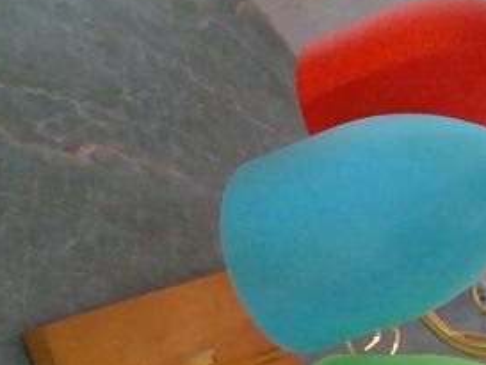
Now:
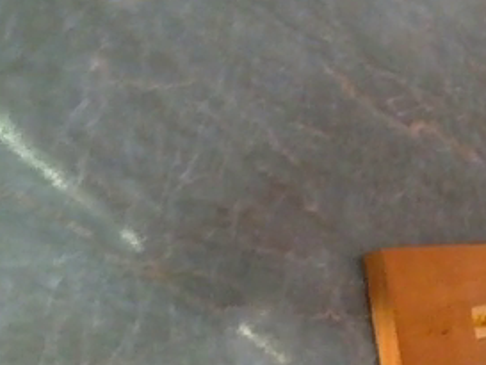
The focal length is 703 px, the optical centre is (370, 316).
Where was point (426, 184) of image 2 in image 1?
[110, 220]
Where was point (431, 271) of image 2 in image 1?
[124, 333]
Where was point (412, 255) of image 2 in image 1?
[91, 322]
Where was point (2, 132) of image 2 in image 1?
out of view
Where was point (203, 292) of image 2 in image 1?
out of view
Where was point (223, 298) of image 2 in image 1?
out of view
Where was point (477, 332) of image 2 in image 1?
out of view
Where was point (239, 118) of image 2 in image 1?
out of view
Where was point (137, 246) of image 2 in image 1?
out of view
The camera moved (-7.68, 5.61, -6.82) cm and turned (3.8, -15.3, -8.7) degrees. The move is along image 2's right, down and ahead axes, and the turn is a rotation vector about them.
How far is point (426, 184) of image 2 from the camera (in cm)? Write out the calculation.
Match in image 1: (110, 220)
Lens distortion: small
With the camera's turn undone = (110, 220) rotated by (-3.8, 15.3, 8.7) degrees = (322, 249)
Shift in x = 322 - 426 = -104 px
Pixels from centre = 322 - 370 = -48 px
Depth = (focal length * move right - pixels from centre * move ahead) / shift = (703 * (-7.68) - (-48) * (-6.82)) / (-104) = (-5399.04 - 327.36) / (-104) = -5726.4 / (-104) = 55.1 cm
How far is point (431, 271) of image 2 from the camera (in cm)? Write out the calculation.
Match in image 1: (124, 333)
Lens distortion: small
With the camera's turn undone = (124, 333) rotated by (-3.8, 15.3, 8.7) degrees = (317, 356)
Shift in x = 317 - 431 = -114 px
Pixels from centre = 317 - 370 = -53 px
Depth = (focal length * move right - pixels from centre * move ahead) / shift = (703 * (-7.68) - (-53) * (-6.82)) / (-114) = (-5399.04 - 361.46) / (-114) = -5760.5 / (-114) = 50.5 cm
